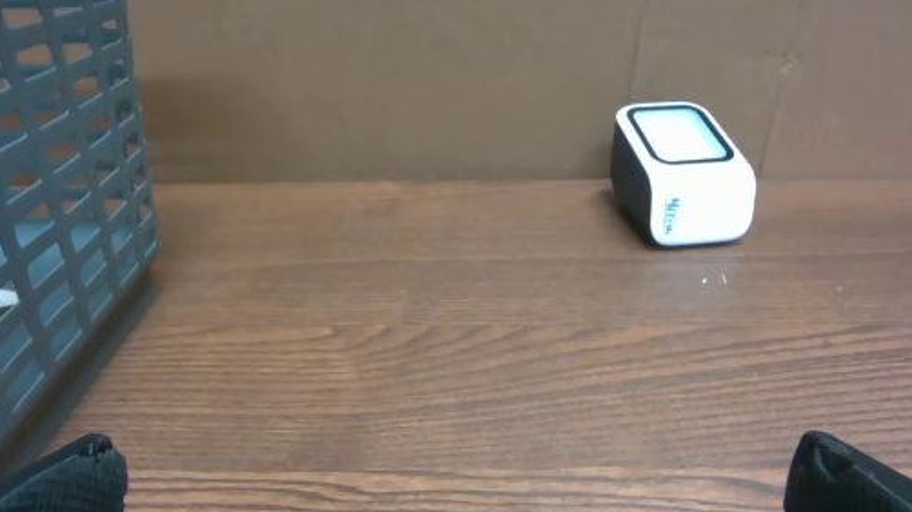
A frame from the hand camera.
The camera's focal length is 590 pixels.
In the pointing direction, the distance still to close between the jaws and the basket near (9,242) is 17.2 cm.
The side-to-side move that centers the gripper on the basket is 19.7 cm to the left.
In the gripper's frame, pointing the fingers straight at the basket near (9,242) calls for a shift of 19.7 cm to the left and 3.8 cm down.
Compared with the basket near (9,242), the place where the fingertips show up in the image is lower.
